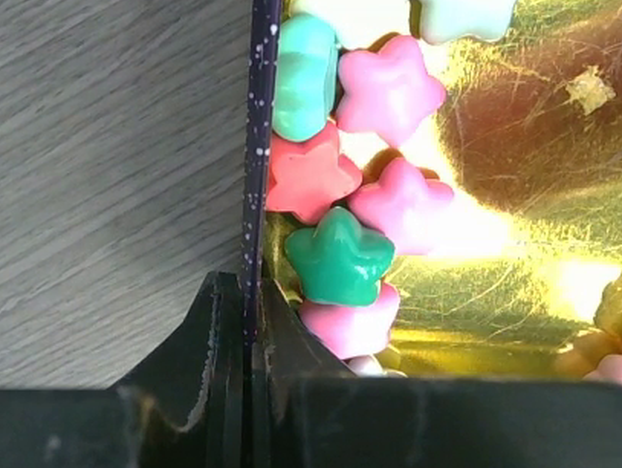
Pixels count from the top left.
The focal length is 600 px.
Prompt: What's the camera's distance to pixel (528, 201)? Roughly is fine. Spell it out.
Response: fifteen centimetres

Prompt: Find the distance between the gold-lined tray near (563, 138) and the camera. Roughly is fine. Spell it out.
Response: fifteen centimetres

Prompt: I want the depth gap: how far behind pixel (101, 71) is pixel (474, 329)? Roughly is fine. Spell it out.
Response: three centimetres

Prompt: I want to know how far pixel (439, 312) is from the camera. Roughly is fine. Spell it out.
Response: sixteen centimetres

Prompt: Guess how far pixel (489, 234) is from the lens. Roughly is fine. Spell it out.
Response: fifteen centimetres

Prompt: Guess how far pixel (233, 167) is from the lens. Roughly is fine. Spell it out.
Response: fifteen centimetres

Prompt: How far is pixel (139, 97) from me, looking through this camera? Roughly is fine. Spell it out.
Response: fourteen centimetres

